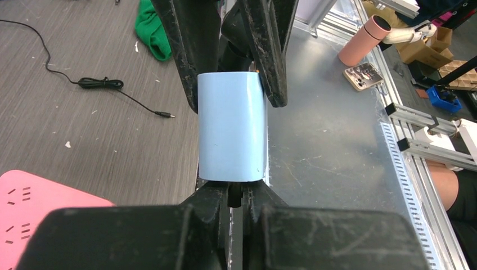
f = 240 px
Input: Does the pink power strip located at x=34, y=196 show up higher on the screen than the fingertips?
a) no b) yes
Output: a)
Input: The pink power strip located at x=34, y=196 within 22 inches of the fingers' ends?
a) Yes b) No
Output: a)
